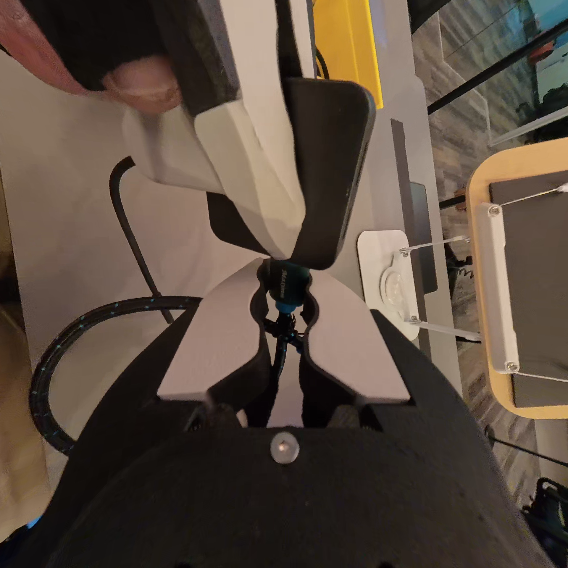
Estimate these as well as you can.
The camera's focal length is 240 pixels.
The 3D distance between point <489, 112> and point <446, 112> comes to 152.9 cm.
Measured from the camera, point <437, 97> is 229.1 cm away.
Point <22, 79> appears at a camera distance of 19.0 cm.
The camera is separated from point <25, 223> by 18.6 cm.
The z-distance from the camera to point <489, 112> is 321.8 cm.
